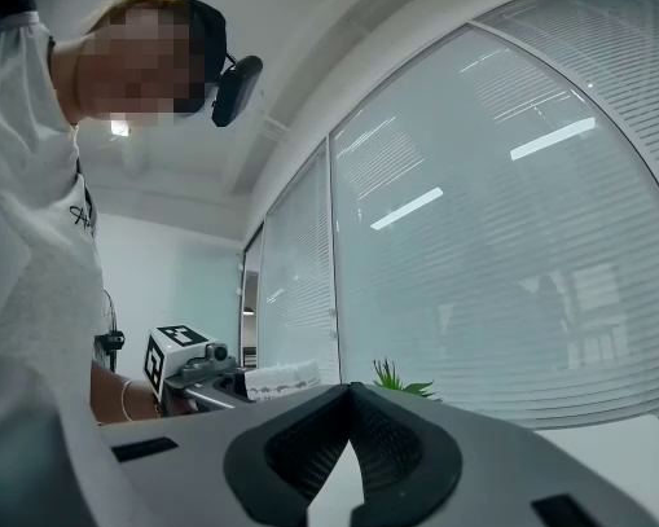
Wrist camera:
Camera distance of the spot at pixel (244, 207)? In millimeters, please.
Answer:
From where the picture was taken, the spot at pixel (244, 207) is about 2820 mm away.
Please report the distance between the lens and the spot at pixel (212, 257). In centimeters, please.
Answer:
The z-distance from the camera to the spot at pixel (212, 257) is 231.4 cm.
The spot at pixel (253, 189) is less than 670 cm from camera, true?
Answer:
yes
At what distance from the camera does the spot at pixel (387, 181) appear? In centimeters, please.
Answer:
The distance from the camera to the spot at pixel (387, 181) is 70.4 cm.
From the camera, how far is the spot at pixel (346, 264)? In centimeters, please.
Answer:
The spot at pixel (346, 264) appears at a camera distance of 79.9 cm.
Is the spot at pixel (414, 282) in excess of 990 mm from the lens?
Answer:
no
